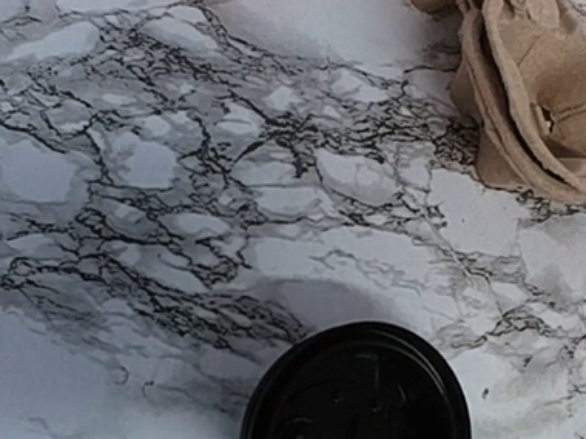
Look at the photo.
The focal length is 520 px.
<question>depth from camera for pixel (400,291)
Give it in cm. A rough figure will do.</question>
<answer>22 cm</answer>
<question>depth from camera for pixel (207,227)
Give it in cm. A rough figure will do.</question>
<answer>20 cm</answer>
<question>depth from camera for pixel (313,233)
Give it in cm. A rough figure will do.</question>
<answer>22 cm</answer>
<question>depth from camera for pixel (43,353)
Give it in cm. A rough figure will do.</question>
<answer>17 cm</answer>
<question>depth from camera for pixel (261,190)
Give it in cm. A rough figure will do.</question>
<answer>21 cm</answer>
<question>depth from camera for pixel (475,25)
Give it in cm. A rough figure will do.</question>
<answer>22 cm</answer>
